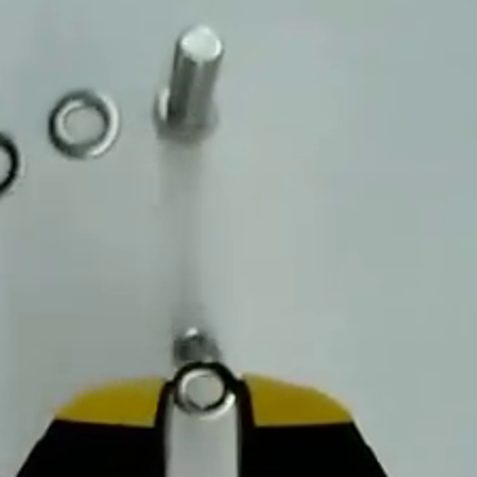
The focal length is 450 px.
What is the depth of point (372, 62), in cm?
24.8
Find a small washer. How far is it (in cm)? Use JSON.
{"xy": [92, 147], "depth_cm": 21.6}
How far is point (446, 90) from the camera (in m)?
0.249
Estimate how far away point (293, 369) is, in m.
0.196
